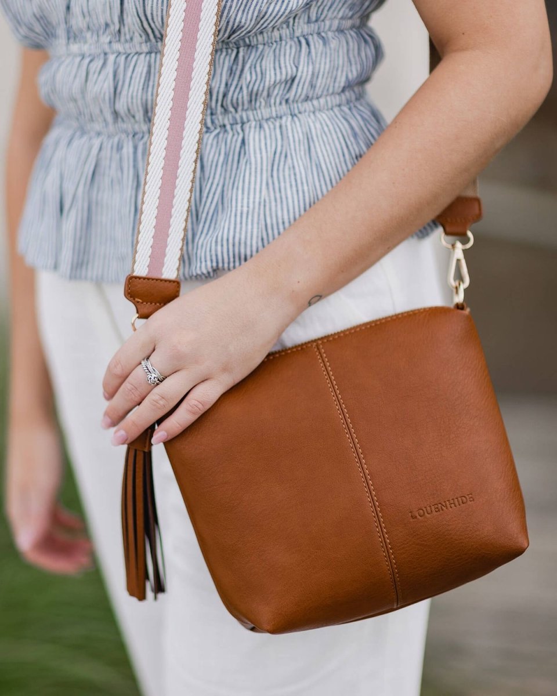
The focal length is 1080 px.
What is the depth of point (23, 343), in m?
1.109
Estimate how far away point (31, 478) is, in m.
1.115
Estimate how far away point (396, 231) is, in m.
0.782
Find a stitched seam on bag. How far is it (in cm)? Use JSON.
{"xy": [359, 468], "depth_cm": 76.5}
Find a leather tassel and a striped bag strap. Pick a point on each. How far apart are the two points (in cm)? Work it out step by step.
Leather tassel: at (140, 519), depth: about 82.7 cm
Striped bag strap: at (185, 150), depth: about 75.8 cm
Offset in the image plane: about 27.4 cm
Depth offset = 82.7 - 75.8 = 6.9 cm
Straight-line distance = sqrt(offset in the image plane^2 + depth offset^2) = sqrt(27.4^2 + 6.9^2) = 28.3 cm
